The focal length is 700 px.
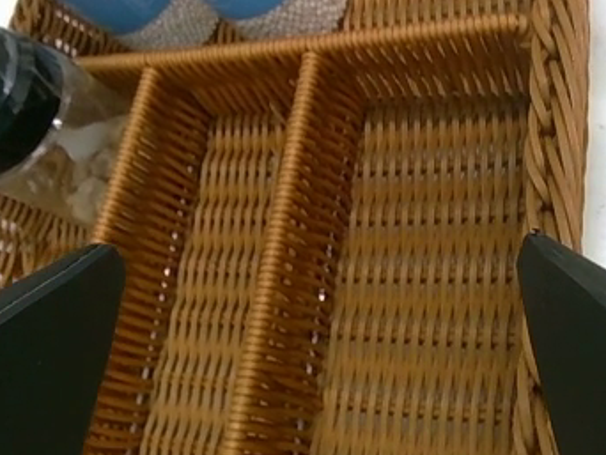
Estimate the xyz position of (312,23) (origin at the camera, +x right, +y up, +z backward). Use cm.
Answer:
(0.5, 9.6, -32.2)

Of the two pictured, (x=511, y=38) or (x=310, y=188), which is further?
(x=310, y=188)

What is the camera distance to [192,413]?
1.013 ft

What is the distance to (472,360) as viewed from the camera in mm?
259

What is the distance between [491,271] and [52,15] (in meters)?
0.272

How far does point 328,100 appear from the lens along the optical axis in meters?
0.280

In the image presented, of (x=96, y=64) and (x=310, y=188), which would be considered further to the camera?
(x=96, y=64)

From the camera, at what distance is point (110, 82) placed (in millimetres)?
337

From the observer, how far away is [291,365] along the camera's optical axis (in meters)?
0.263

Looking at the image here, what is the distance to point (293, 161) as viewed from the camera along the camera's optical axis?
0.261 metres

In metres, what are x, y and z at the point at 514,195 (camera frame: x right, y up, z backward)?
(0.083, 0.013, -0.268)

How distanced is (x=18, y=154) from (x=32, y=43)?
1.80 inches

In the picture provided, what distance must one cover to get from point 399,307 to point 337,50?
0.104m

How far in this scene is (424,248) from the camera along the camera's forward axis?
11.03 inches

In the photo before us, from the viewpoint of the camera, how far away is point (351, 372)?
0.913 feet

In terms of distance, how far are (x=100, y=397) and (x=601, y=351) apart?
0.239 m

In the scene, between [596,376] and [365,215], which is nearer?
[596,376]

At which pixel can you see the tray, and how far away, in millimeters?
(553,89), 221 millimeters
